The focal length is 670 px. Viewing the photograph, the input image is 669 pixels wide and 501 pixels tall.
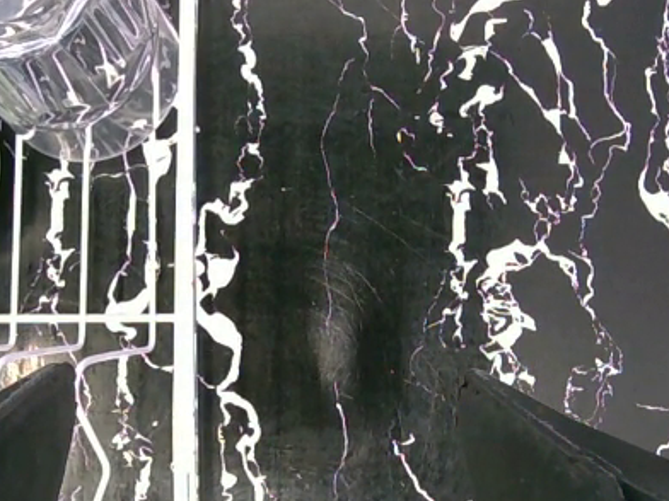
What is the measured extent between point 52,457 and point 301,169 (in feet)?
0.698

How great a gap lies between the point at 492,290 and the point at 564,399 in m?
0.062

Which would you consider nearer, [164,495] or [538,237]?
[164,495]

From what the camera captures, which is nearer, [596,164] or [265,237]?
[265,237]

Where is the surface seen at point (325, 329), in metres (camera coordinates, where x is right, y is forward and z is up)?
(-0.005, 0.314, -0.038)

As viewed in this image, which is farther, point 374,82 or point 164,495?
point 374,82

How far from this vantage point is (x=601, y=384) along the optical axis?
1.067 feet

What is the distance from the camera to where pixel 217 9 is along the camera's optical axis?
32.5 centimetres

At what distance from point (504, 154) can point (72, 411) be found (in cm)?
24.8

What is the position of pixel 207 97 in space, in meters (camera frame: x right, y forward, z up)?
(-0.061, 0.320, 0.072)

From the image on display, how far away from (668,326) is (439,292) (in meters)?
0.111

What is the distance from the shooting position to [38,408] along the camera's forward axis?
121mm

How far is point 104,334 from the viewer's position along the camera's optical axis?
30.3 centimetres

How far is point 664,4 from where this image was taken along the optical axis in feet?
1.142

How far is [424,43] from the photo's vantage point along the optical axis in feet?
1.094

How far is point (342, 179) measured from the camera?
322 mm

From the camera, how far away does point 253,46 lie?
0.325 meters

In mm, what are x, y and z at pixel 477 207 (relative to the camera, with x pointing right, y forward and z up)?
(67, 328, 20)

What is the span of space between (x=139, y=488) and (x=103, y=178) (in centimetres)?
14.7

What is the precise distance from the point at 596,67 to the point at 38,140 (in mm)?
261

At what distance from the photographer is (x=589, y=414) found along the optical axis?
323 mm
